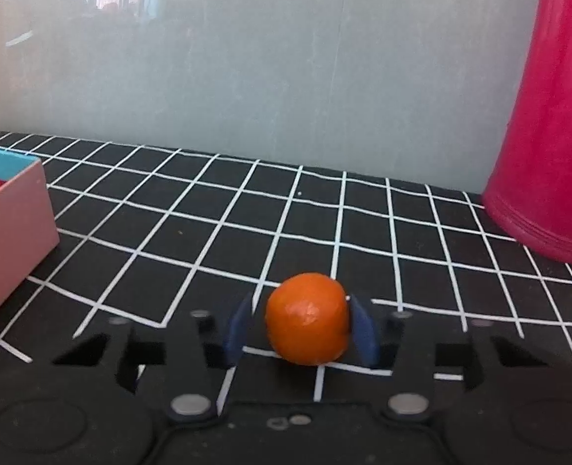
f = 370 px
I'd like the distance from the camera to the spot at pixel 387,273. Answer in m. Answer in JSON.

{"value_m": 0.225}

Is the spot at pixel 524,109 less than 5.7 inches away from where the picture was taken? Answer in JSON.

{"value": false}

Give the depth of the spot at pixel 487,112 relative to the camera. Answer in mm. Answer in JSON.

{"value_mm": 312}

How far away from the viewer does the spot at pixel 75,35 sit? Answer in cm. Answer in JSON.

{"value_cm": 32.9}

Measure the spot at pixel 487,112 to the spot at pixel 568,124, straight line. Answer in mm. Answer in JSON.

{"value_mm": 108}

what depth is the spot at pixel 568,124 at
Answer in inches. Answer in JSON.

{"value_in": 8.4}

